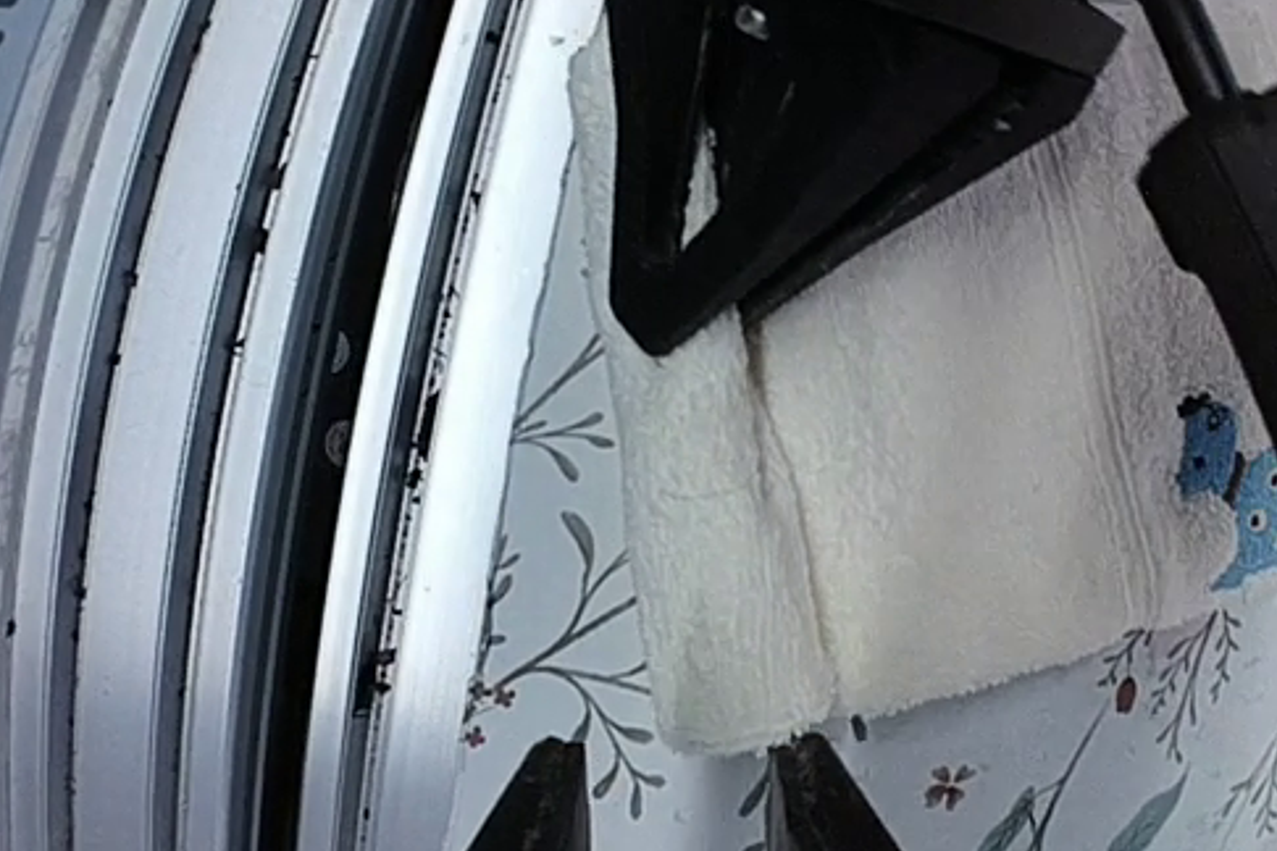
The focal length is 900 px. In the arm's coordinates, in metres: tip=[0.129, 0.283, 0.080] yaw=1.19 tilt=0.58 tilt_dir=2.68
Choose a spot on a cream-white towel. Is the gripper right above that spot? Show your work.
Cream-white towel: at (905, 497)
Where the gripper would land: (663, 676)
Error right in the image ≈ 0.045 m
Error up in the image ≈ 0.027 m
Image right, in the arm's axes = (cos(yaw), sin(yaw)) = (cos(1.19), sin(1.19)) = (0.372, 0.928)
Image up, in the arm's axes = (-sin(yaw), cos(yaw)) = (-0.928, 0.372)
Move = error right × image right + error up × image up = 0.045 × (0.372, 0.928) + 0.027 × (-0.928, 0.372) = (-0.008, 0.052) m
Goal = tip + move = (0.129, 0.283) + (-0.008, 0.052) = (0.121, 0.335) m
Distance to move = √((-0.008)² + 0.052²) = 0.053 m
Lined up (within 0.02 m)? 0.053 ≥ 0.02, so no
